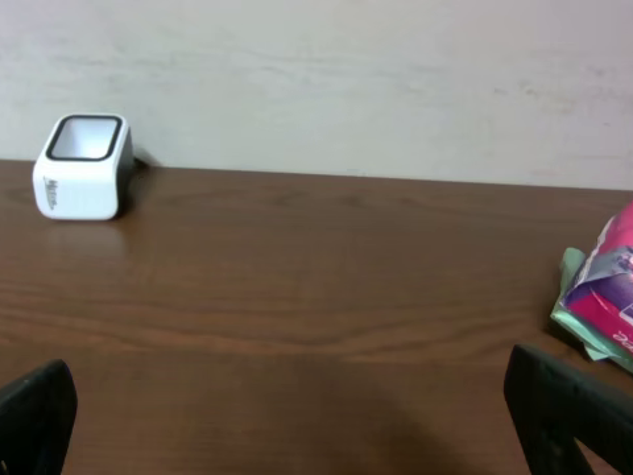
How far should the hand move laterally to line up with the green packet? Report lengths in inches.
right 9.4

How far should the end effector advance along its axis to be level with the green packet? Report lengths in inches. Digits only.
7.2

